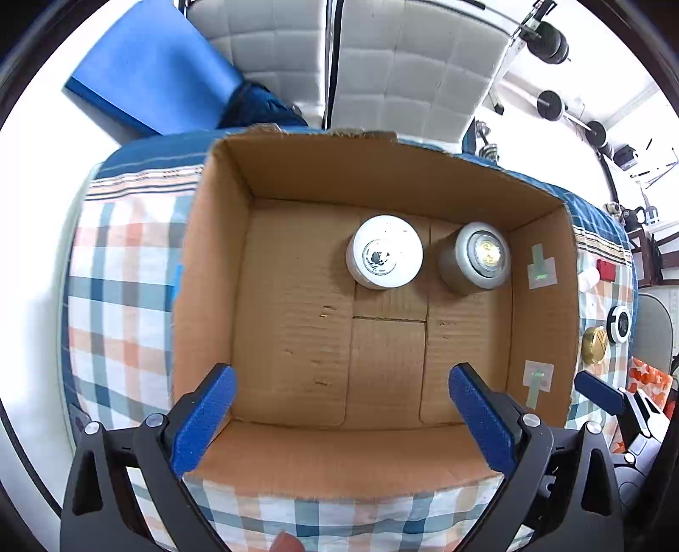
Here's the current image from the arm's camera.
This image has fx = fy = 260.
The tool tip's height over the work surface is 12 cm.
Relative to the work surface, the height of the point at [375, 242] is 4 cm.
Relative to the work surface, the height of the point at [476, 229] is 5 cm.
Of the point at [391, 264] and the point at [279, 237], the point at [391, 264] is higher.
